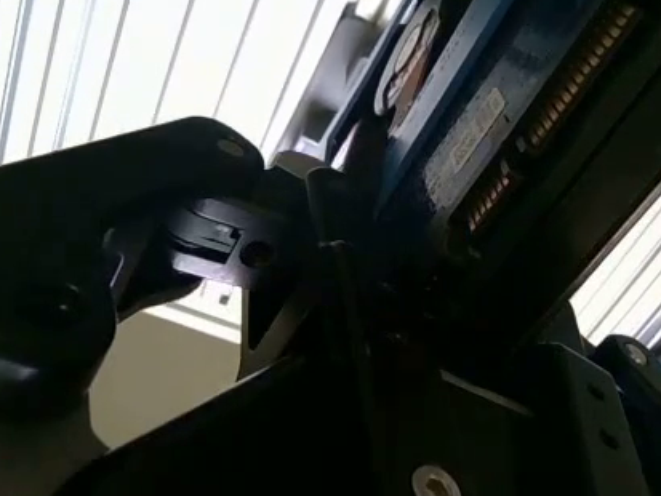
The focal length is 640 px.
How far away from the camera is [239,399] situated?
79 millimetres

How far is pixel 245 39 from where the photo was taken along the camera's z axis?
17.92 inches

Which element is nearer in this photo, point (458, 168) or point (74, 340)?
point (74, 340)

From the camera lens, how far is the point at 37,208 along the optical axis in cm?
8.4

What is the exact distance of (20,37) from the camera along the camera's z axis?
470mm

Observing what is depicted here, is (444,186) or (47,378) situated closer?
(47,378)

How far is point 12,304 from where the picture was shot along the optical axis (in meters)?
0.071

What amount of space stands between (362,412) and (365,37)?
401 millimetres

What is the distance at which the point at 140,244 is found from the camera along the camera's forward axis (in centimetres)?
9.9

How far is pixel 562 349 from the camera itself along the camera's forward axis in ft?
0.333

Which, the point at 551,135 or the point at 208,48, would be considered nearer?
the point at 551,135

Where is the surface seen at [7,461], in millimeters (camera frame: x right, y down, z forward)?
(-31, 20, 65)

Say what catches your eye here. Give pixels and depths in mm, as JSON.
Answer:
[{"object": "disk", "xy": [527, 71], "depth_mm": 96}]

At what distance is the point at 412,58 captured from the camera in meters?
0.150

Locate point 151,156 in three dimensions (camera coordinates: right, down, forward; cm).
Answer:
(-2.8, -1.4, 10.1)

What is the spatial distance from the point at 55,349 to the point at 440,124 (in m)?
0.078

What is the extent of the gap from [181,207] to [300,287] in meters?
0.023

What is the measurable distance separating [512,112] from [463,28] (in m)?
0.034
